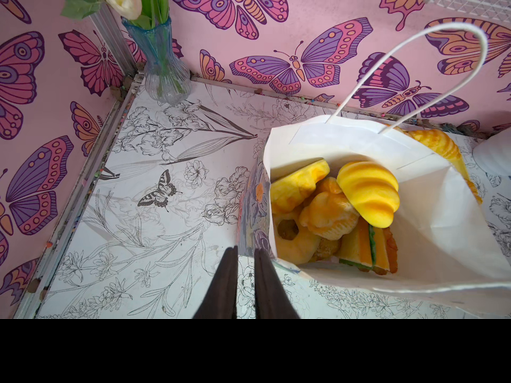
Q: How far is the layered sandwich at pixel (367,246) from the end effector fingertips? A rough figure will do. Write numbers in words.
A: Twenty-one centimetres
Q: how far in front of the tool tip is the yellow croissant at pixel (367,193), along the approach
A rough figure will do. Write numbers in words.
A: Ten centimetres
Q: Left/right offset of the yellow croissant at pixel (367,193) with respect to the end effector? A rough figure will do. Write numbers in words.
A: Right thirteen centimetres
